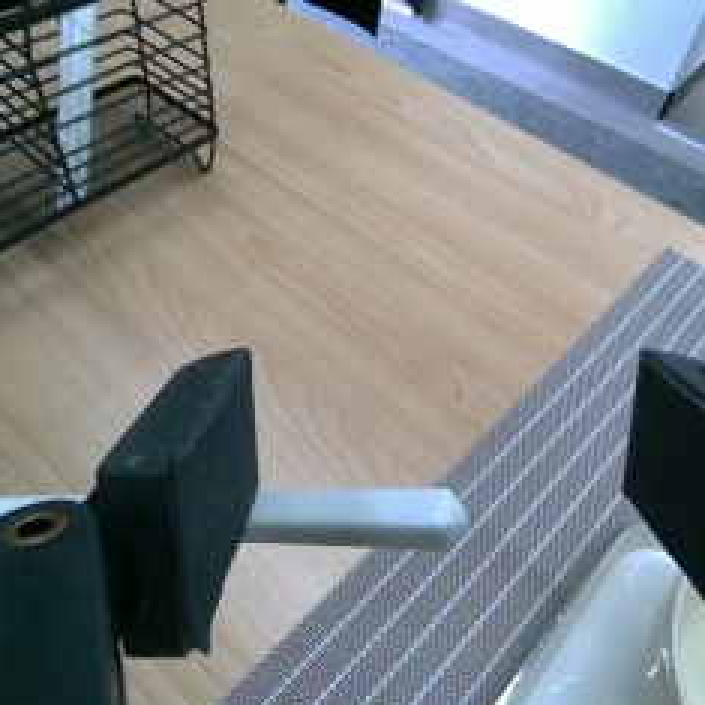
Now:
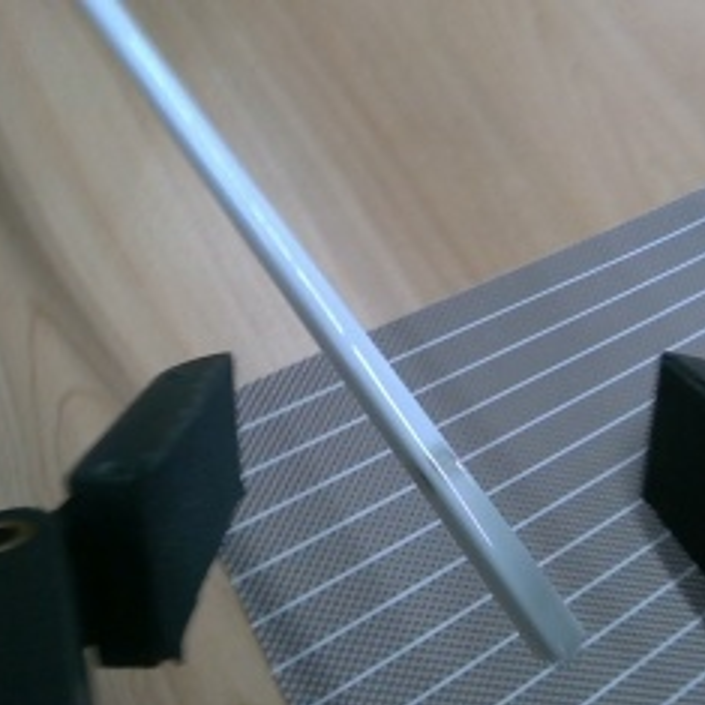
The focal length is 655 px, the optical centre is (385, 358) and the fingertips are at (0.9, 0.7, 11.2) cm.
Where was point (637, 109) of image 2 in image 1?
[373, 414]
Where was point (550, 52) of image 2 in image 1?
[283, 390]
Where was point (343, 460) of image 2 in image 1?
out of view
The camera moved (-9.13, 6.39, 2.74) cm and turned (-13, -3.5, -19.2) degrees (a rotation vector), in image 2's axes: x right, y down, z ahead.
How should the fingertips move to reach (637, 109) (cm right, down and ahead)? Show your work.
Match in image 1: (373, 414)
Lens distortion: small
With the camera's turn undone = (373, 414) rotated by (13, 3.5, 19.2) degrees = (420, 267)
Disparity in x = 420 − 637 = -217 px
Pixels from centre = 420 − 385 = 35 px
Depth = (focal length × move right − pixels from centre × move ahead) ÷ disparity = (655 × (-9.13) − 35 × 2.74) ÷ (-217) = (-5980.15 − 95.9) ÷ (-217) = -6076.05 ÷ (-217) = 28.0 cm
Right of the camera = (x − centre x) × depth ÷ focal length = (637 − 385) × 28.0 ÷ 655 = 10.8 cm
Down from the camera = (y − centre y) × depth ÷ focal length = (109 − 358) × 28.0 ÷ 655 = -10.6 cm
Offset = (right, down, depth) − fingertips = (10.8, -10.6, 28.0) − (0.9, 0.7, 11.2) = (9.9, -11.3, 16.8) cm
Is that point where the fingertips would close? no
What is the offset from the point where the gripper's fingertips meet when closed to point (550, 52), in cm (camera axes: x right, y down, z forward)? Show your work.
Match in image 1: (283, 390)
Lens distortion: small
With the camera's turn undone = (283, 390) rotated by (13, 3.5, 19.2) degrees = (342, 214)
Disparity in x = 342 − 550 = -208 px
Pixels from centre = 342 − 385 = -43 px
Depth = (focal length × move right − pixels from centre × move ahead) ÷ disparity = (655 × (-9.13) − (-43) × 2.74) ÷ (-208) = (-5980.15 − (-117.82)) ÷ (-208) = -5862.33 ÷ (-208) = 28.2 cm
Right of the camera ≈ 7.2 cm
Down from the camera ≈ -13.3 cm
Offset = (right, down, depth) − fingertips = (7.2, -13.3, 28.2) − (0.9, 0.7, 11.2) = (6.3, -14.0, 17.0) cm
Is that point where the fingertips would close? no
